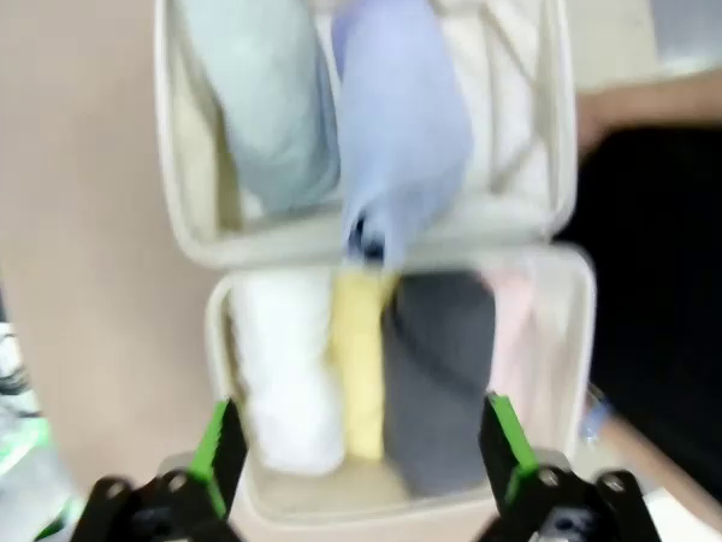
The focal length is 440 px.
Question: Identify the one closer to the camera: point (107, 443) or the white towel at (283, 370). Reply in plain English.
Answer: The white towel at (283, 370) is closest.

Question: How distant is point (211, 490) from point (619, 426)? Answer in cm. Round it. Reply in plain English.
Answer: ~51 centimeters

Question: Answer this for the image: point (196, 414) closer to the camera than the pink towel at (510, 311)?
Answer: nope

Question: Let me know the depth of point (692, 124). Answer in cm. Round it. Reply in plain English.
Answer: Roughly 33 centimeters from the viewpoint.

Question: What is the depth value of point (454, 90)? Answer in cm. Round it. Reply in plain English.
Answer: 27 centimeters.

Question: Does the camera see point (619, 426) at a greater distance than point (211, 490)?
Answer: yep

Question: Checking: how far is point (305, 60) from my camera right now? Answer in cm. Round it. Reply in plain English.
Answer: Around 28 centimeters.

